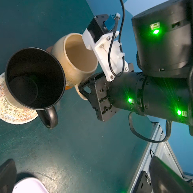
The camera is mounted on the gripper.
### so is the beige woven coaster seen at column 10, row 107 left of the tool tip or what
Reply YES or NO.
YES

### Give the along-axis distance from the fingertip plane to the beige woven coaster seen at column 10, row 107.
roughly 0.149 meters

